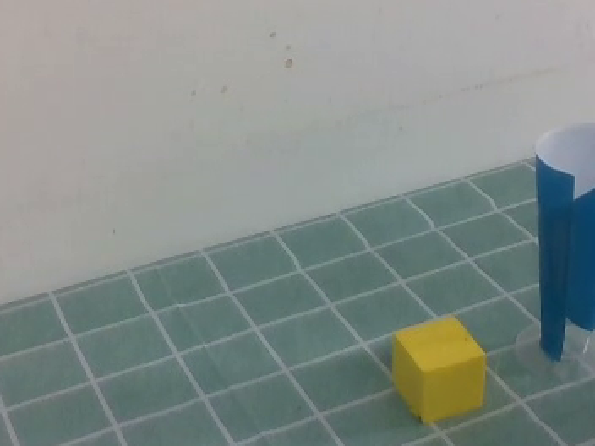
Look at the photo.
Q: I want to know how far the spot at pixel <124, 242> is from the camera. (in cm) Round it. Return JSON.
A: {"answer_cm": 66}
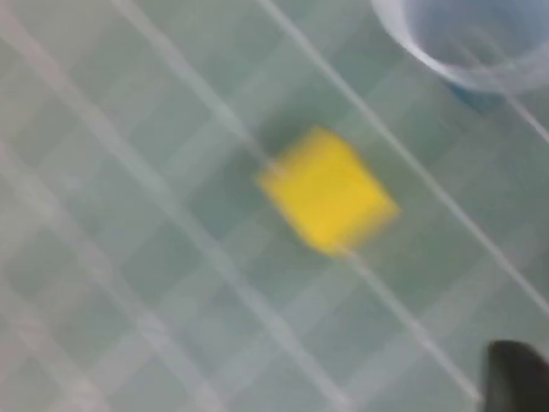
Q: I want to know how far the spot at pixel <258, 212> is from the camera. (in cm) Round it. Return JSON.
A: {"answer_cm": 38}
